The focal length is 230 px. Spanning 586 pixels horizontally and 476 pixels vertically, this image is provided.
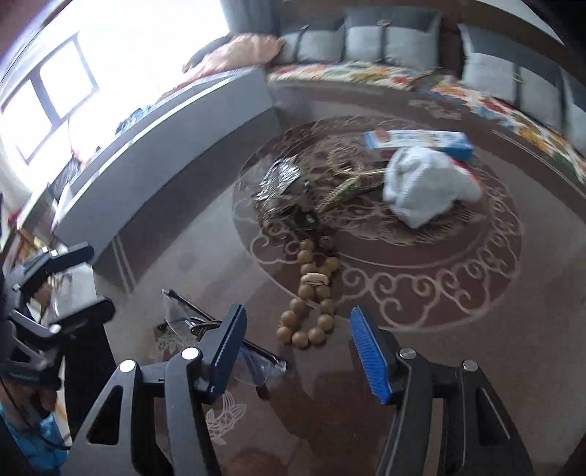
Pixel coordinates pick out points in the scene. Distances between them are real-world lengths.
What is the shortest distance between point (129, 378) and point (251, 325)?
117 mm

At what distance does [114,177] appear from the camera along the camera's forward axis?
24.5 centimetres

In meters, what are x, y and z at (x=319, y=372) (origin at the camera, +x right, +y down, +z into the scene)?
(0.016, 0.082, 0.137)

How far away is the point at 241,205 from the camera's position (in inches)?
9.74

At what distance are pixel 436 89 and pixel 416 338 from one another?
888mm

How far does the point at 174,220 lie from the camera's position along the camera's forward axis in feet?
0.870

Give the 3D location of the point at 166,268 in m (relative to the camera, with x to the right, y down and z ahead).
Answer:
(-0.144, 0.019, 0.220)

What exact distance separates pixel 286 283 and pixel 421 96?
0.501 metres

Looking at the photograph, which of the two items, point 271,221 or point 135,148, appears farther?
point 135,148

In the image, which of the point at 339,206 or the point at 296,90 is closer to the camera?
the point at 339,206

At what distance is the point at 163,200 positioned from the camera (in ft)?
0.996

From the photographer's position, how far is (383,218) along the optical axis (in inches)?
7.73

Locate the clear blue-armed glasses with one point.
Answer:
(259,364)

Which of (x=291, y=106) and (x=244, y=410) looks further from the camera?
(x=291, y=106)

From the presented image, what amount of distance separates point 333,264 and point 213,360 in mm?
120

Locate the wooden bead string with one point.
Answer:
[311, 293]

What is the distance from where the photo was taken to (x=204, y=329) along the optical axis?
145 mm

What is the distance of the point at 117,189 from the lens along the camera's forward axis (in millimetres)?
258

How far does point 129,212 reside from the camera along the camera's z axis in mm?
292
